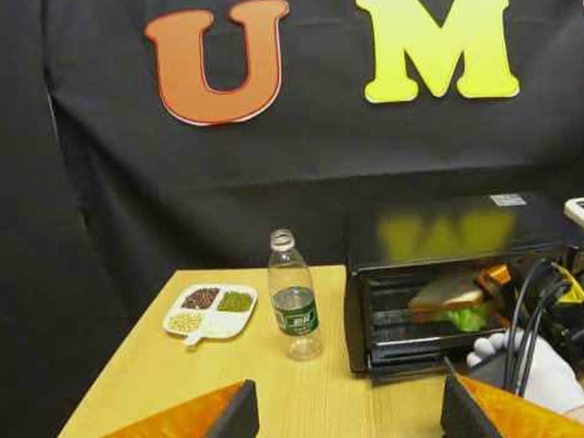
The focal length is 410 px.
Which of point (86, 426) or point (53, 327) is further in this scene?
point (53, 327)

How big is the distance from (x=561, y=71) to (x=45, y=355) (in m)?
1.342

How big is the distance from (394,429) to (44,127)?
88.6 cm

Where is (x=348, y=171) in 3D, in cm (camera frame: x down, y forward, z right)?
(-10.9, 80.2, 11.2)

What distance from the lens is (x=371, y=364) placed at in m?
0.470

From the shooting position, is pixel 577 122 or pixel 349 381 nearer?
pixel 349 381

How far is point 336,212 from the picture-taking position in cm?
83.0

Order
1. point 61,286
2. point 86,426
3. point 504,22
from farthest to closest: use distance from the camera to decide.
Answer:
point 61,286, point 504,22, point 86,426

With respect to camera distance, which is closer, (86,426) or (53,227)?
(86,426)

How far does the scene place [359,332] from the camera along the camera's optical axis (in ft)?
1.480

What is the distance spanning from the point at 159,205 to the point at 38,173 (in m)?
0.293

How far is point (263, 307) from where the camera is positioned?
0.663 m

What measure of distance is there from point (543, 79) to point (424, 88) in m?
0.276

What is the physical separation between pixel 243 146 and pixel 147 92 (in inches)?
9.85

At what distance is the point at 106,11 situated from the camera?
2.316 ft

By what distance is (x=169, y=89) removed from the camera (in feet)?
2.537

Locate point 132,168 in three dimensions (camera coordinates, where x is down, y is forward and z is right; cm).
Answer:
(-12.4, 82.9, -35.3)

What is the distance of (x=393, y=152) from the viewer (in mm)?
784

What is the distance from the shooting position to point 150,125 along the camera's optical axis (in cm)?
79.9

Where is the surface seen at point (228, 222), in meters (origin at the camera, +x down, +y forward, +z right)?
(0.008, 0.864, -0.139)

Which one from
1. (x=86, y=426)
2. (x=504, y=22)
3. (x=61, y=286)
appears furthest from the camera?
(x=61, y=286)

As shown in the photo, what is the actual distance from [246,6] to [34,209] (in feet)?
2.101

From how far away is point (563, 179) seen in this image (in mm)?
744
